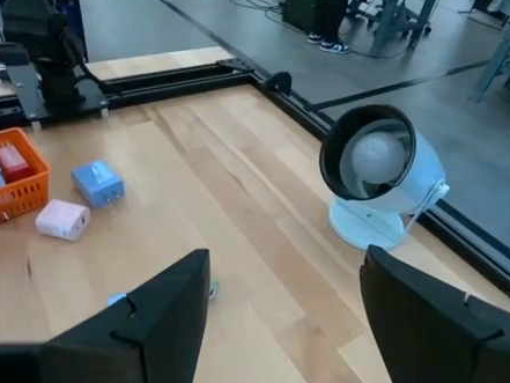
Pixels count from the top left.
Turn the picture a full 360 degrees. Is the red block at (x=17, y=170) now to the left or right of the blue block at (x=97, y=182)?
left
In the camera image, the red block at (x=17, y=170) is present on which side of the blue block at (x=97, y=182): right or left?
left
